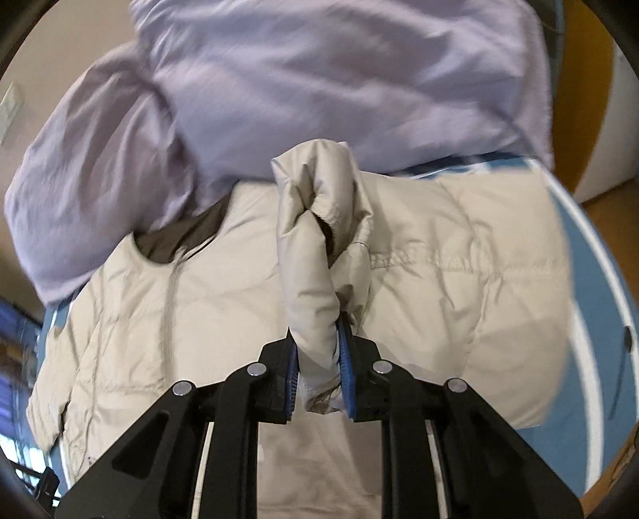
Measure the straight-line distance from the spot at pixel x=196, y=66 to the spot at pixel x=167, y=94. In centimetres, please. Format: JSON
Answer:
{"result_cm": 4.6}
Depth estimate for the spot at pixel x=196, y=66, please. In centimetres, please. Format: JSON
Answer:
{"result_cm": 18.6}
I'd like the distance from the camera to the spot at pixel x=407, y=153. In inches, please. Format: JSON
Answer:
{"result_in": 10.6}
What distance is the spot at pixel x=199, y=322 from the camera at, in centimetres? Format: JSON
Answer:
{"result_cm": 18.2}
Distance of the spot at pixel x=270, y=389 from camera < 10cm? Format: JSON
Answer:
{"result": true}
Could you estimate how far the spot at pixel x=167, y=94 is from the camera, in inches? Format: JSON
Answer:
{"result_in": 7.7}
